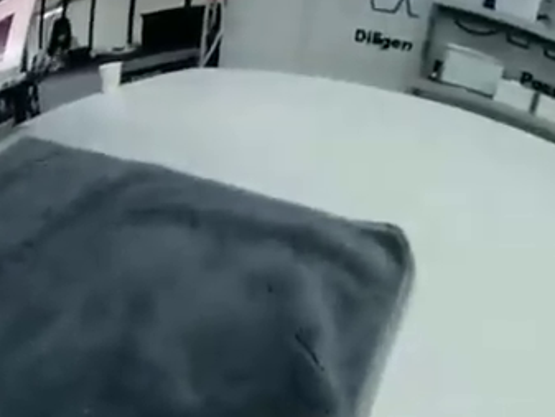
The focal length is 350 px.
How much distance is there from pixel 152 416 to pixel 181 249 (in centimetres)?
12.9

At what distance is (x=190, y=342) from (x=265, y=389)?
1.99 inches

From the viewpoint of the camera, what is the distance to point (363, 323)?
185mm

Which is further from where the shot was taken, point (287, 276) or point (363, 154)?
point (363, 154)

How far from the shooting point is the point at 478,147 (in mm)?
560

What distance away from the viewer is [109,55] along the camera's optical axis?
2649 mm

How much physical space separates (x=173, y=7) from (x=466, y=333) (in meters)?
4.562

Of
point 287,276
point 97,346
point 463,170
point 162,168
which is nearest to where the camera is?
point 97,346

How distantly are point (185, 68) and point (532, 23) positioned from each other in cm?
262.9

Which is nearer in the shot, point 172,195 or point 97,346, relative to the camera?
point 97,346

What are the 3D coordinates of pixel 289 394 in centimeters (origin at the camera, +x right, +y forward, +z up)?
(0.2, 14.4, -8.5)

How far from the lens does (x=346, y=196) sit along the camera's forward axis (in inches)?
13.12

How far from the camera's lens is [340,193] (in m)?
0.340

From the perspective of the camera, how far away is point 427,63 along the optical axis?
7.478 ft

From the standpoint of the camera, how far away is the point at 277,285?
0.213 meters

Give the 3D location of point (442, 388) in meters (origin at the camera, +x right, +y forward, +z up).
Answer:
(0.084, 0.149, -0.093)

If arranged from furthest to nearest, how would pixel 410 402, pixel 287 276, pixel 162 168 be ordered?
1. pixel 162 168
2. pixel 287 276
3. pixel 410 402

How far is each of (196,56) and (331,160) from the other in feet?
9.552

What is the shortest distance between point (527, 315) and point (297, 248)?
0.178 meters

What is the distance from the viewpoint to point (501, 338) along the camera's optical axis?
0.176 metres

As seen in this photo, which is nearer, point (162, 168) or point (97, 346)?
point (97, 346)

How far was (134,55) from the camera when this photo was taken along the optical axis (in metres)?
2.538

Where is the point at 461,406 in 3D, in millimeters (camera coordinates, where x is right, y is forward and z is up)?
(91, 137, -100)
